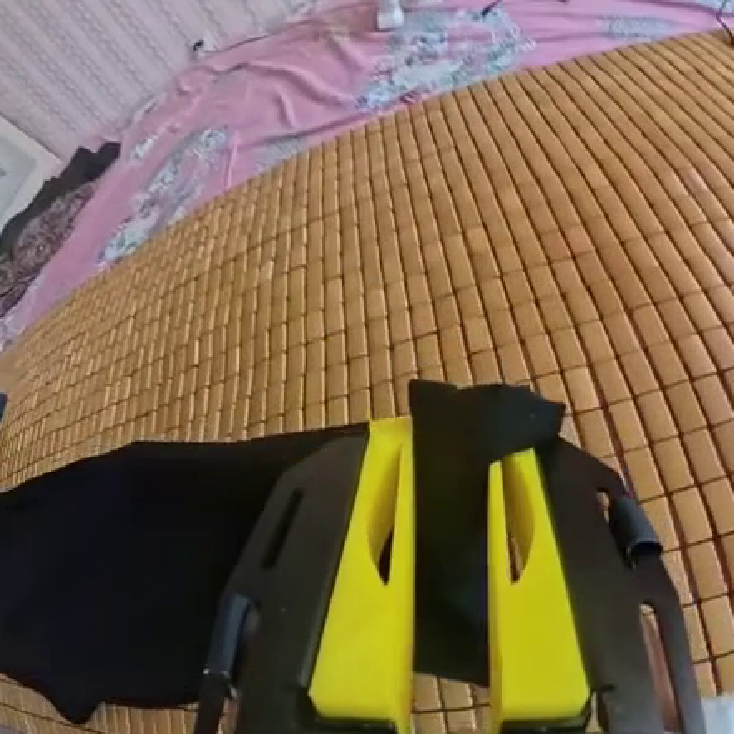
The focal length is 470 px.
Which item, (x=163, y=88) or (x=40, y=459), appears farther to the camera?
(x=163, y=88)

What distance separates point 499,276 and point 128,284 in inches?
26.36

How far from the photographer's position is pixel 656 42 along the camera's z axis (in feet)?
1.73

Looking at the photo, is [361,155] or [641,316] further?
[361,155]

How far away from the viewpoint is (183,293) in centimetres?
68.2

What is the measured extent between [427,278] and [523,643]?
0.44 meters

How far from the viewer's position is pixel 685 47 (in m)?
0.50

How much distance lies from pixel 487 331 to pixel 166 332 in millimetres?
467

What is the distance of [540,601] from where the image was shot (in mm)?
64

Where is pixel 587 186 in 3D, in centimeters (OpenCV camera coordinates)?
(22.4, -19.7, 44.0)

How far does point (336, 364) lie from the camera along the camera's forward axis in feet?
1.55

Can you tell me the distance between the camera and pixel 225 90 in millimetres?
1134

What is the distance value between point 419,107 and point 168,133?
845mm

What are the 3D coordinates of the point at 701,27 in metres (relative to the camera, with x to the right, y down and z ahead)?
(0.494, -0.569, 0.511)

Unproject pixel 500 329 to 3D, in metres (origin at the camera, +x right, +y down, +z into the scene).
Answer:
(0.117, -0.034, 0.401)

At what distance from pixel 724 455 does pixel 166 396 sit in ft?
2.00

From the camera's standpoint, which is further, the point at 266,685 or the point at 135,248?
the point at 135,248

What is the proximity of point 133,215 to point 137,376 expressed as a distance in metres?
0.51

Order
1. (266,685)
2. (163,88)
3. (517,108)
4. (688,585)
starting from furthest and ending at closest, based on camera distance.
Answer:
1. (163,88)
2. (517,108)
3. (688,585)
4. (266,685)

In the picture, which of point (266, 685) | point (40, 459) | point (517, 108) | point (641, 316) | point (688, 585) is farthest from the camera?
point (40, 459)

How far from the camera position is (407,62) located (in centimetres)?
76.3

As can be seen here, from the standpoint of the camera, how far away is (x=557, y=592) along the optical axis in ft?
0.21

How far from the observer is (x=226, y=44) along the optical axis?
145.0 cm
